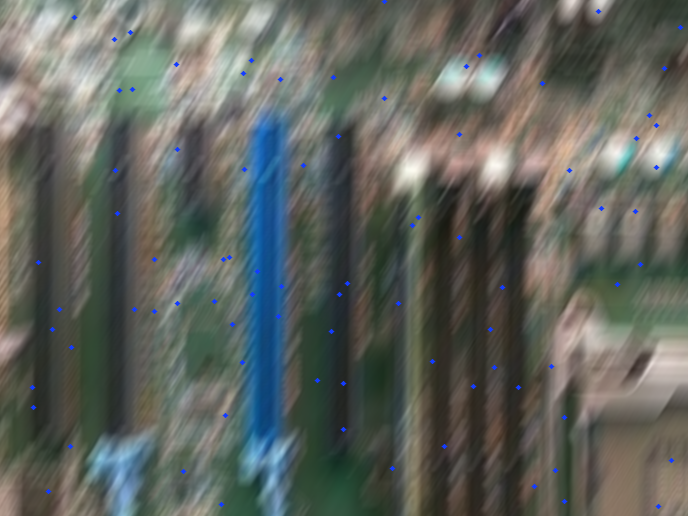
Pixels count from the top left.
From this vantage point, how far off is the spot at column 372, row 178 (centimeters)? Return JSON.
{"answer_cm": 19.5}

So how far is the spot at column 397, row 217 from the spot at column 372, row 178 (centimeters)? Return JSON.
{"answer_cm": 1.4}

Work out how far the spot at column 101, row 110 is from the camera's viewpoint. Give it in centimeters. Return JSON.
{"answer_cm": 20.0}

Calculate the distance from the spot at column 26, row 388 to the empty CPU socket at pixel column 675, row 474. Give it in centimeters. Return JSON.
{"answer_cm": 18.8}

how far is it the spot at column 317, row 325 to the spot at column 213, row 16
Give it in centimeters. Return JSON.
{"answer_cm": 9.4}

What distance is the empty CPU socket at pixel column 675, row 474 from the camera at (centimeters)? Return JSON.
{"answer_cm": 18.5}

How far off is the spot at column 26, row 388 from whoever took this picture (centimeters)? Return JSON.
{"answer_cm": 19.6}

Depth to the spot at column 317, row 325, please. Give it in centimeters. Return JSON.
{"answer_cm": 19.4}

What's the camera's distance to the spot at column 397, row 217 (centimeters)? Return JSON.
{"answer_cm": 19.2}

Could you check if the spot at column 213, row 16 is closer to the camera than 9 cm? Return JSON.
{"answer": false}

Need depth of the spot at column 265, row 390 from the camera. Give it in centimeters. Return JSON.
{"answer_cm": 18.6}

